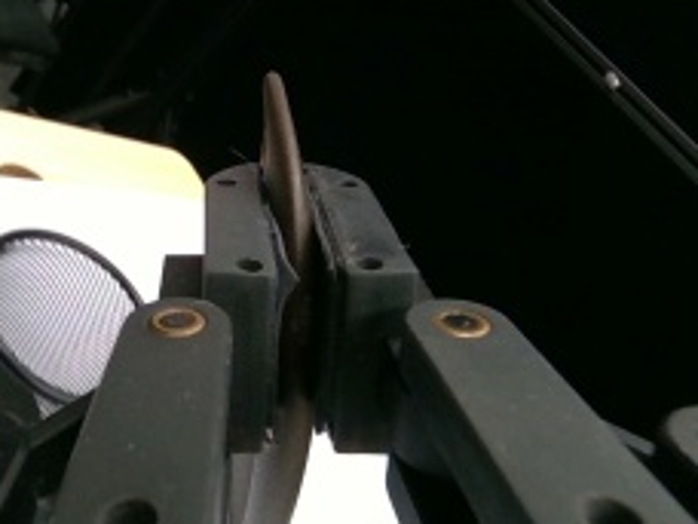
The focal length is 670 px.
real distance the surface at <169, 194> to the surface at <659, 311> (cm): 82.3
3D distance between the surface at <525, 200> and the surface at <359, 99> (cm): 37.4
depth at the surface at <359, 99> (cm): 133.0
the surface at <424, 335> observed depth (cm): 7.5
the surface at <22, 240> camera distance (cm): 27.2
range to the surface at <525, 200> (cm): 120.4
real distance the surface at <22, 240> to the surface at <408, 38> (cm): 112.4
